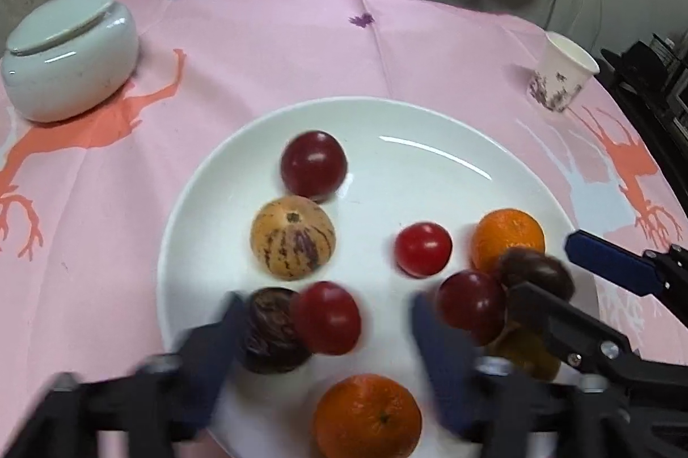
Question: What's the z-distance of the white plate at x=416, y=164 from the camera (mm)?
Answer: 241 mm.

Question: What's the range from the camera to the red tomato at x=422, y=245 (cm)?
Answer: 17.8 cm.

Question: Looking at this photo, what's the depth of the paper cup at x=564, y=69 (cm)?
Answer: 28.4 cm.

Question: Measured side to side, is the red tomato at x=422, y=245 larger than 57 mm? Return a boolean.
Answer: False

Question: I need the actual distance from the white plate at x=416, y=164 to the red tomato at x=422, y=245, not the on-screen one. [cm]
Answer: 8.2 cm.

